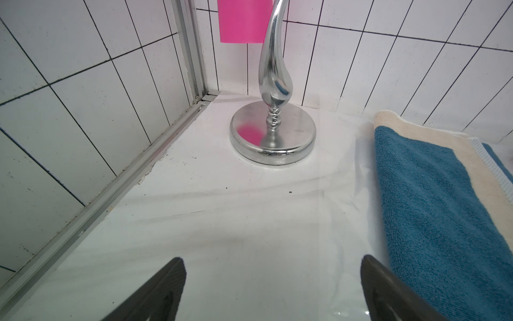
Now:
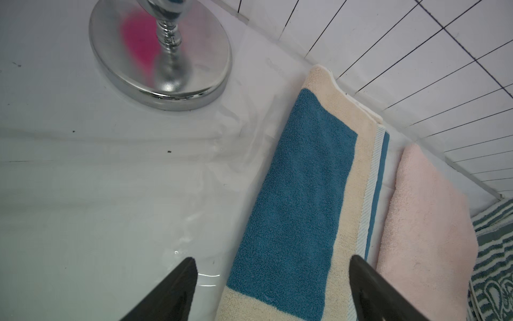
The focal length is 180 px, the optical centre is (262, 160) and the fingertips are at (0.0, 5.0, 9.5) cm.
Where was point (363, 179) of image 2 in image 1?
[493, 184]
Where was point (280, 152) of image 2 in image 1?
[385, 172]
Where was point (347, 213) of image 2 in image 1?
[502, 221]
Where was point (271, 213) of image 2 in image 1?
[409, 228]
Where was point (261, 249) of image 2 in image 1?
[422, 266]
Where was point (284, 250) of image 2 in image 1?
[452, 269]
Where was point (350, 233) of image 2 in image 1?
out of view
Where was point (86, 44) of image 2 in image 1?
[225, 139]
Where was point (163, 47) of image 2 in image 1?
[270, 127]
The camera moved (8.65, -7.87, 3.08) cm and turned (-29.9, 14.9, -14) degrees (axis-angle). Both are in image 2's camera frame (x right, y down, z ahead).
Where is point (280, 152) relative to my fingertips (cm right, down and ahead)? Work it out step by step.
Same point in image 1: (385, 172)
Lens distortion: small
Corrected for the turn = (385, 172) rotated by (29.9, -14.9, 14) degrees = (336, 101)
Shift in x = 336 - 280 = 56 px
Pixels from centre = 336 - 262 = 74 px
Depth = (focal length * move right - pixels from centre * move ahead) / shift = (180 * 8.65 - 74 * 3.08) / 56 = (1557 - 227.92) / 56 = 1329.08 / 56 = 23.7 cm
Right of the camera = (x - centre x) * depth / focal length = (280 - 262) * 23.7 / 180 = 2.4 cm
Down from the camera = (y - centre y) * depth / focal length = (152 - 160) * 23.7 / 180 = -1.1 cm
From the fingertips = (right, down, depth) - fingertips = (2.4, -1.1, 23.7) - (0.0, 5.0, 9.5) = (2.4, -6.1, 14.2) cm
Between the fingers? no
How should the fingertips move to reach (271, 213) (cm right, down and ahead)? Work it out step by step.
Same point in image 1: (409, 228)
Lens distortion: small
Corrected for the turn = (409, 228) rotated by (29.9, -14.9, 14) degrees = (330, 150)
Shift in y = 150 - 213 = -63 px
Pixels from centre = 150 - 160 = -10 px
Depth = (focal length * move down - pixels from centre * move ahead) / shift = (180 * (-7.87) - (-10) * 3.08) / (-63) = (-1416.6 - (-30.8)) / (-63) = -1385.8 / (-63) = 22.0 cm
Right of the camera ~ 1.1 cm
Down from the camera ~ 6.1 cm
From the fingertips = (right, down, depth) - fingertips = (1.1, 6.1, 22.0) - (0.0, 5.0, 9.5) = (1.1, 1.1, 12.5) cm
Between the fingers? no
